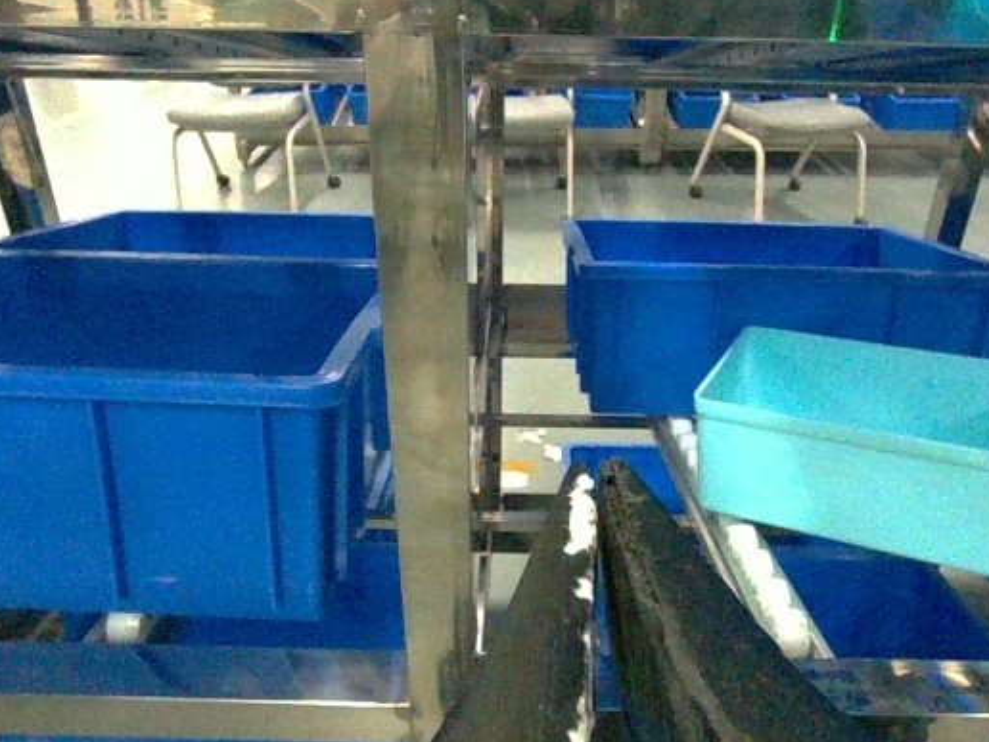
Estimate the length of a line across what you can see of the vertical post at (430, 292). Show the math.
Actual size ≈ 3.6 cm
Edge pixels: (381, 294), (467, 292)
Size in the image = sqrt((467 - 381)^2 + (294 - 292)^2) = 86 px
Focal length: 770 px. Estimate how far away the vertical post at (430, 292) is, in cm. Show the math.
Distance from the camera = focal length * actual size / size in the image = 770 * 3.6 / 86 = 32.2 cm
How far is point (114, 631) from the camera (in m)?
0.498
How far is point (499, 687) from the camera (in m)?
0.064
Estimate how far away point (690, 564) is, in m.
0.077
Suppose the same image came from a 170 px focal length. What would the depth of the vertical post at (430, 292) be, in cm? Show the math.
Distance from the camera = focal length * actual size / size in the image = 170 * 3.6 / 86 = 7.1 cm
